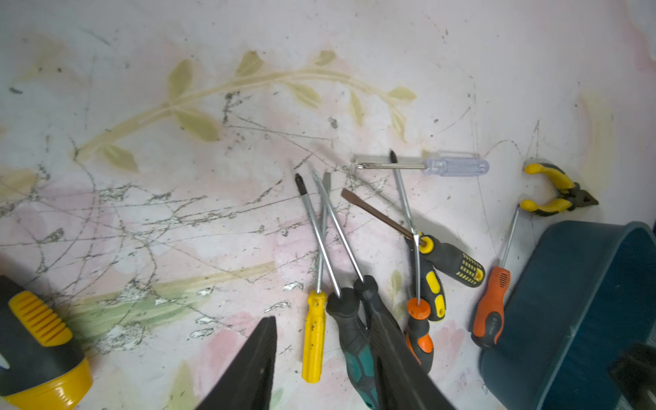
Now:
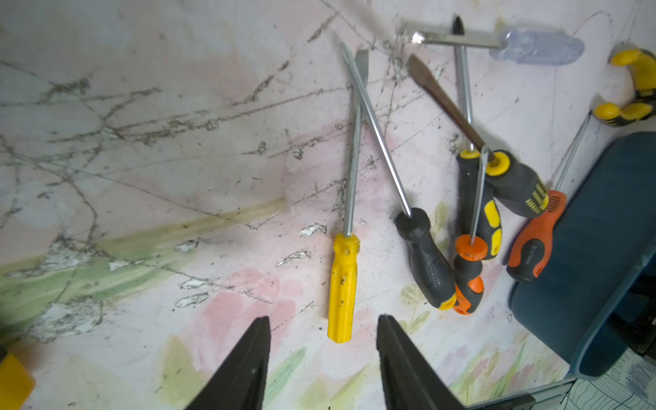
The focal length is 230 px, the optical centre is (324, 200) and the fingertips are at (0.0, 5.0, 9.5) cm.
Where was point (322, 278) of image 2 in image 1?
[298, 325]
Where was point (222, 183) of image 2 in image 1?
[233, 251]
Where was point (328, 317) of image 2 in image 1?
[303, 360]
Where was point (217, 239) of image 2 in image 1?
[225, 288]
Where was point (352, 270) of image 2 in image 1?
[320, 319]
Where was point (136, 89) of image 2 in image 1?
[194, 196]
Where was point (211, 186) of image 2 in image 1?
[227, 252]
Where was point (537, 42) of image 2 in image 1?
[449, 165]
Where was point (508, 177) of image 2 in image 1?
[434, 255]
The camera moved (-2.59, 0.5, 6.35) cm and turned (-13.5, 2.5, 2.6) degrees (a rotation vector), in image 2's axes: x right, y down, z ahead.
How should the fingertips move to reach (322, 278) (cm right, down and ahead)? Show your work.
In image 1: (298, 325)
Lens distortion: small
Corrected for the turn = (298, 325) rotated by (13.5, -2.5, -2.6) degrees = (295, 263)
Shift in x = 295 - 322 = -27 px
Pixels from centre = 295 - 324 = -29 px
Depth = (focal length · move right - pixels from centre · move ahead) / shift = (230 · (-2.59) - (-29) · 6.35) / (-27) = (-595.7 - (-184.15)) / (-27) = -411.55 / (-27) = 15.2 cm
Right of the camera ≈ -0.2 cm
Down from the camera ≈ 4.8 cm
From the fingertips = (right, down, depth) - fingertips = (-0.2, 4.8, 15.2) - (0.0, 5.0, 9.5) = (-0.2, -0.2, 5.7) cm
Between the fingers? no
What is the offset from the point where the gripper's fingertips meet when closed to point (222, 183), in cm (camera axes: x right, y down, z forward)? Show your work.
In image 1: (233, 251)
Lens distortion: small, but non-square pixels can throw off triangulation
Depth by eye ≈ 11.1 cm
Right of the camera = (x - centre x) · depth / focal length = (222 - 324) · 11.1 / 230 = -4.9 cm
Down from the camera = (y - centre y) · depth / focal length = (183 - 200) · 11.1 / 230 = -0.8 cm
From the fingertips = (right, down, depth) - fingertips = (-4.9, -0.8, 11.1) - (0.0, 5.0, 9.5) = (-4.9, -5.8, 1.6) cm
Between the fingers? no
